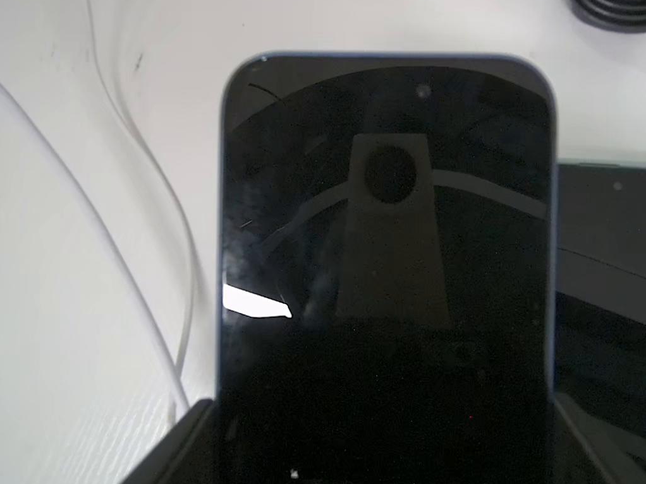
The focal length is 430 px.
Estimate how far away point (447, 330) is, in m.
0.09
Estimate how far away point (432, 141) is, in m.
0.09
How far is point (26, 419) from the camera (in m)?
0.18
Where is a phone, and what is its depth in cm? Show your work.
Location: (390, 202)
Edge pixels: (222, 309), (551, 314)
Span in the image = sqrt((551 - 222)^2 + (314 - 309)^2) = 329 px
Real span ≈ 7.0 cm
Depth = focal length * real span / span in the image = 430 * 7.0 / 329 = 9.1 cm
